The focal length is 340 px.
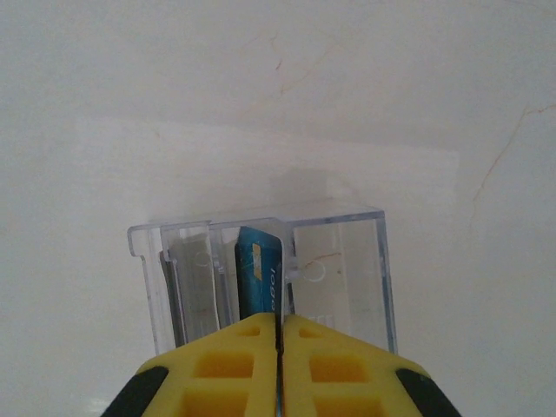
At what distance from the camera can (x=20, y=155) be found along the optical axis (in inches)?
7.22

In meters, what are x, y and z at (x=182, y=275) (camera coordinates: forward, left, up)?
(0.174, 0.048, -0.034)

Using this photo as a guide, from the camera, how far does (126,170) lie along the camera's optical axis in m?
0.180

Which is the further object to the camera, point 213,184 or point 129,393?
point 213,184

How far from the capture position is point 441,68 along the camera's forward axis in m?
0.167

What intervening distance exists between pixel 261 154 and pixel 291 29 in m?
0.064

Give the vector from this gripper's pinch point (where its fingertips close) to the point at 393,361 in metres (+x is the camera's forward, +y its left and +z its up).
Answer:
(-0.027, -0.022, 0.003)

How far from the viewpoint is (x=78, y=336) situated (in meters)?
0.187

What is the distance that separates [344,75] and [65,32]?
14.7 centimetres

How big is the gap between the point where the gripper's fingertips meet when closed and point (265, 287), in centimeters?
1.4

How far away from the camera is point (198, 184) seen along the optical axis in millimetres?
178

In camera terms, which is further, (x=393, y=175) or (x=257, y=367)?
(x=393, y=175)

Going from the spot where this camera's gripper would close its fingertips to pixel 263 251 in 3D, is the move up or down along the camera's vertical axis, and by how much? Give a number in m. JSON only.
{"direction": "up", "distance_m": 0.020}

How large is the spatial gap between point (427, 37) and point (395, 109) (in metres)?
0.038

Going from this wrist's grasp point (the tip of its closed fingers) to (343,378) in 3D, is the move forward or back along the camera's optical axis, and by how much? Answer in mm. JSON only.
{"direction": "back", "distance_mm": 21}

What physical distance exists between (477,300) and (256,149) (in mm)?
136

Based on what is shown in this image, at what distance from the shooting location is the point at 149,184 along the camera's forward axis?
0.590 ft

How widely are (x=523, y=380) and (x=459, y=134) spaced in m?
0.130

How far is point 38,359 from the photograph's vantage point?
0.621 ft

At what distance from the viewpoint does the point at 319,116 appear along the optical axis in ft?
0.563

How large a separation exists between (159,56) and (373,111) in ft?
0.371

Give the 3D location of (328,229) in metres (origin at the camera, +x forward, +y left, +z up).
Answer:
(0.174, -0.027, -0.011)

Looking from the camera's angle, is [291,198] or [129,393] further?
[291,198]

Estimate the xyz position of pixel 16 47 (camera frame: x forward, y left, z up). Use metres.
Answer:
(0.180, 0.138, 0.086)

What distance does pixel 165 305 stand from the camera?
18.3 centimetres
